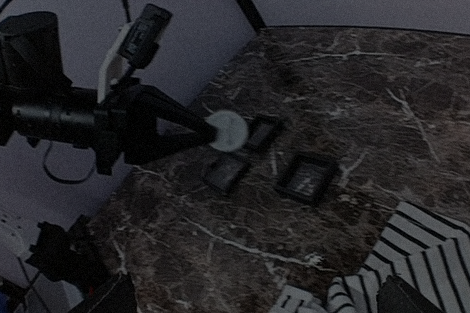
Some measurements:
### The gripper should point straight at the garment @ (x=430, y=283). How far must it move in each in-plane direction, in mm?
right by 178, then down by 163

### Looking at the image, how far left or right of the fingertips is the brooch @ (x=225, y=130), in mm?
left by 30

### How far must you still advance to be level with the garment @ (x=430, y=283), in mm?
113

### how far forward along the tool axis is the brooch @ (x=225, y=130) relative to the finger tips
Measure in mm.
195

